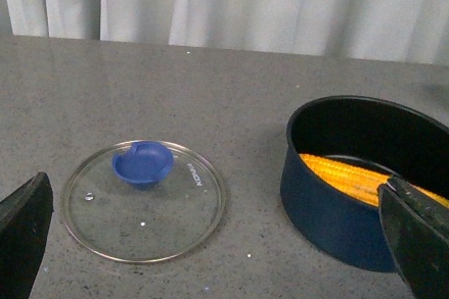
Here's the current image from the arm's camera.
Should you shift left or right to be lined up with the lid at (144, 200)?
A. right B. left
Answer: B. left
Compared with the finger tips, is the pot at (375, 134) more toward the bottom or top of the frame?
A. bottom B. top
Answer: B. top
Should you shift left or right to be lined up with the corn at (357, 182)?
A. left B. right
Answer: B. right
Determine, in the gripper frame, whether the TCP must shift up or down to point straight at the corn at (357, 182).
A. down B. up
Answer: A. down
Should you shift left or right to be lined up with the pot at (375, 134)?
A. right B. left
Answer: A. right
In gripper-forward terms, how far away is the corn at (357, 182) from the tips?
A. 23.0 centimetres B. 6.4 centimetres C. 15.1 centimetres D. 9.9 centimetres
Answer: A. 23.0 centimetres
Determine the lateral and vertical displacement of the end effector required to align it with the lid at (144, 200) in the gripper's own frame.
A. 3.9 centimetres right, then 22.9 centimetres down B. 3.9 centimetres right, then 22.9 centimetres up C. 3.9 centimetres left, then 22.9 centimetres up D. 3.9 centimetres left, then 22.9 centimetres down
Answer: D. 3.9 centimetres left, then 22.9 centimetres down
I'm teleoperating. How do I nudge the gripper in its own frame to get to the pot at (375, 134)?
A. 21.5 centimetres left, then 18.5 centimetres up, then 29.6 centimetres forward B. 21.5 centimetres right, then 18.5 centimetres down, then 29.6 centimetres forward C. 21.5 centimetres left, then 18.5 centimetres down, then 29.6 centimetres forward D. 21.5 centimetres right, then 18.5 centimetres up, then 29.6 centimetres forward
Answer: B. 21.5 centimetres right, then 18.5 centimetres down, then 29.6 centimetres forward
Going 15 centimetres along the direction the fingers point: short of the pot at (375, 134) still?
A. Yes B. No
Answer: A. Yes
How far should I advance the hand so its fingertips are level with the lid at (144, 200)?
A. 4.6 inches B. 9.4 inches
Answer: B. 9.4 inches
